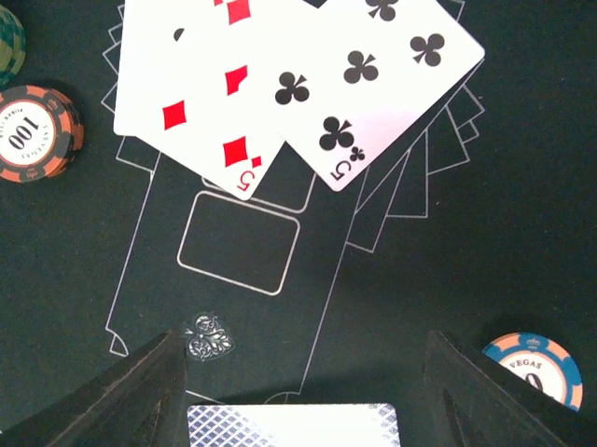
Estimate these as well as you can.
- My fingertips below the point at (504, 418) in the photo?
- No.
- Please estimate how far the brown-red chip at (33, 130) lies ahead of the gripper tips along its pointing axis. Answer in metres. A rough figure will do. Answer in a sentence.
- The approach depth from the fingertips to the brown-red chip at (33, 130) is about 0.08 metres.
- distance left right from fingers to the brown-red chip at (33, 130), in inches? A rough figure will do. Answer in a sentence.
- To line the gripper up with the brown-red chip at (33, 130), it needs to move 4 inches left.
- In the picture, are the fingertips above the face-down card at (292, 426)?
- Yes.
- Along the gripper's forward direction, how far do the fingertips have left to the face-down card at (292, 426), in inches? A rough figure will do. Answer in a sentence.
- Measured along the approach axis, the fingertips are short of the face-down card at (292, 426) by 1 inch.
